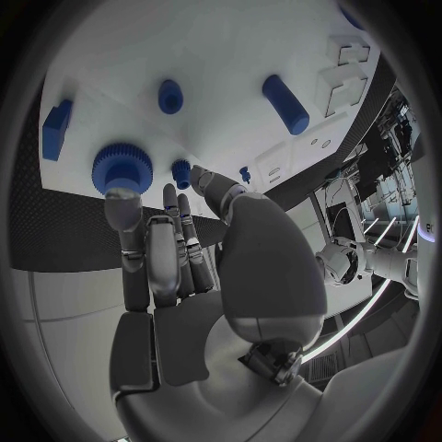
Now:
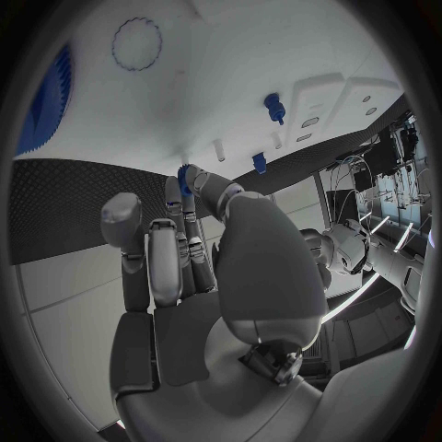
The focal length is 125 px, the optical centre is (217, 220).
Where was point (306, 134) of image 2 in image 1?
[276, 176]
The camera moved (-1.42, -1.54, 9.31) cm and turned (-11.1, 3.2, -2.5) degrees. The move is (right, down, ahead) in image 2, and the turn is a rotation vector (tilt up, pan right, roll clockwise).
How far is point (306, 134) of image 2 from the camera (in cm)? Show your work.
Match in image 1: (276, 176)
Lens distortion: too large to triangulate
Depth by eye ~ 14.5 cm
